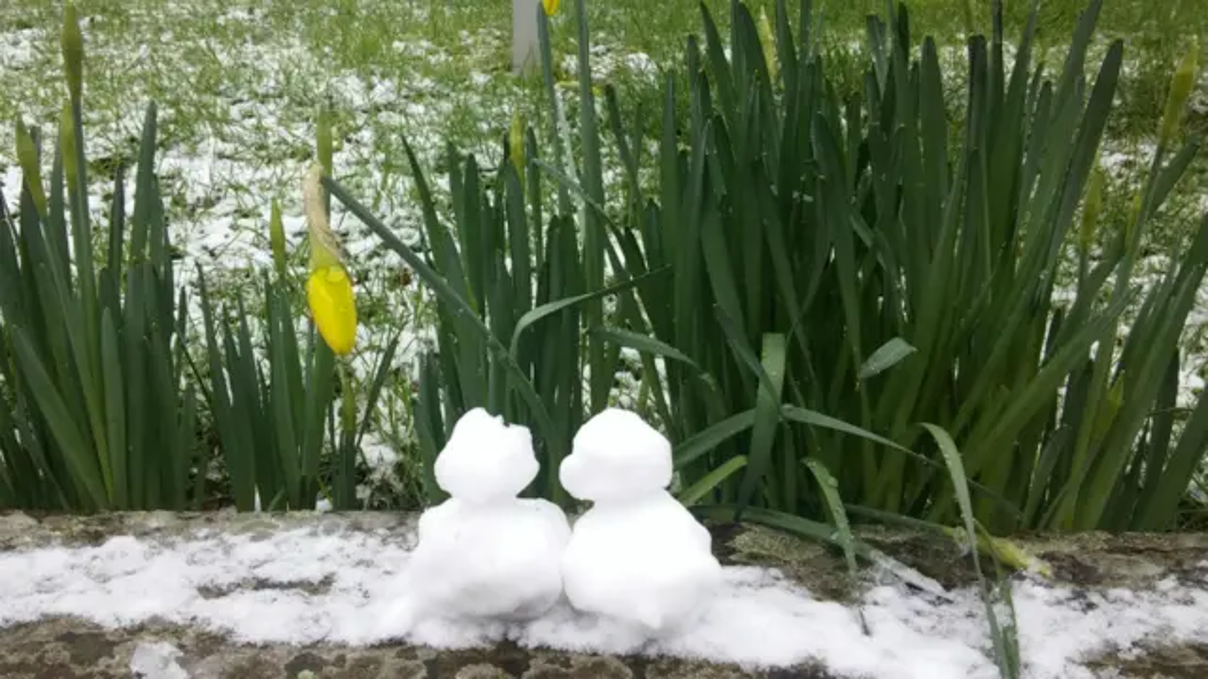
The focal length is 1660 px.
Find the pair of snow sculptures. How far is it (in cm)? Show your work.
Position in the image: (540, 540)
Opposite edges: (419, 521), (710, 547)
Apparent span = √((710 − 419)² + (547 − 521)²) = 292 px
Physical span ≈ 12.7 cm
Depth = focal length × physical span / apparent span = 1660 × 12.7 / 292 = 72.2 cm
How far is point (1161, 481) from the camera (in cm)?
89.1
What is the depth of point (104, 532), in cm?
85.6
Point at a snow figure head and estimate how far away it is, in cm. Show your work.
Position in the image: (618, 459)
Opposite edges: (559, 470), (671, 449)
Apparent span = √((671 − 559)² + (470 − 449)²) = 114 px
Physical span ≈ 4.9 cm
Depth = focal length × physical span / apparent span = 1660 × 4.9 / 114 = 71.4 cm
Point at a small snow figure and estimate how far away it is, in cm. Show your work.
Position in the image: (633, 530)
Opposite edges: (599, 414), (663, 632)
Apparent span = √((663 − 599)² + (632 − 414)²) = 227 px
Physical span ≈ 9.8 cm
Depth = focal length × physical span / apparent span = 1660 × 9.8 / 227 = 71.7 cm
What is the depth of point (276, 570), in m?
0.812
